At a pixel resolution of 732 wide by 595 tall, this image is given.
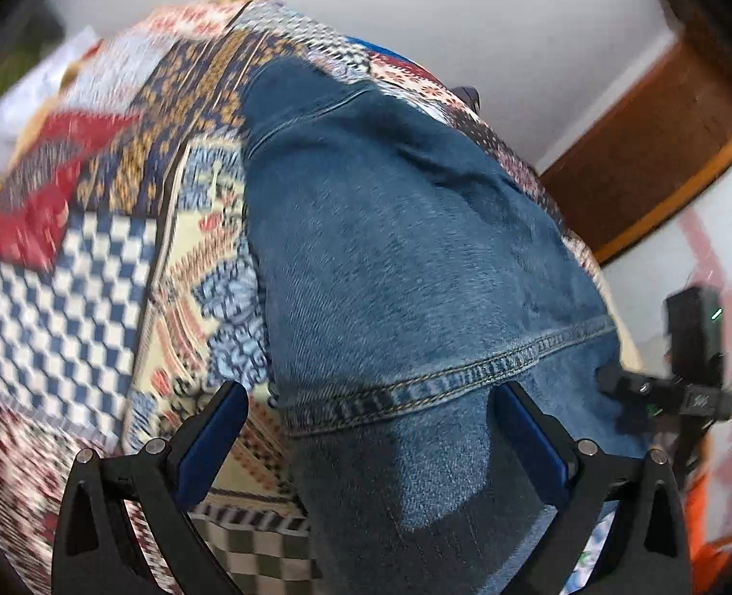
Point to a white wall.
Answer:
(514, 47)

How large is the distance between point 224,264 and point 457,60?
1540mm

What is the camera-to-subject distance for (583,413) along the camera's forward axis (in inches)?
5.14

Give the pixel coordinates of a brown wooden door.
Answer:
(659, 148)

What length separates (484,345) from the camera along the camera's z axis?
0.105m

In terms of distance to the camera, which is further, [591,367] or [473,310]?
[591,367]

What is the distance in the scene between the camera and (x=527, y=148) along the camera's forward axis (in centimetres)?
166.0

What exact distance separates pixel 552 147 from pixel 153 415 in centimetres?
243.6

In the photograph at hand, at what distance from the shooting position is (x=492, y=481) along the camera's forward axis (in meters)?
0.086

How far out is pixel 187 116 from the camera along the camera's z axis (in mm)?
182

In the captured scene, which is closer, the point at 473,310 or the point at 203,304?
the point at 473,310

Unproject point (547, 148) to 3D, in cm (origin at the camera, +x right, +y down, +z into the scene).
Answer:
(133.6, -110.5, 166.4)

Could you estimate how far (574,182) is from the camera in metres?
1.527

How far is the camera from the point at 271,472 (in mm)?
124

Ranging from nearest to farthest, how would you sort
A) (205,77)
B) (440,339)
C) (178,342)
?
(440,339) → (178,342) → (205,77)

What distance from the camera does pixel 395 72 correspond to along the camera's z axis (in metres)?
0.405

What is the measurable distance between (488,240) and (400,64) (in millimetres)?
508

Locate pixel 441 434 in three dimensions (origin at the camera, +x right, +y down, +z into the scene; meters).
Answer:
(0.026, 0.047, 0.091)

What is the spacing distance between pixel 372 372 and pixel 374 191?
78 millimetres
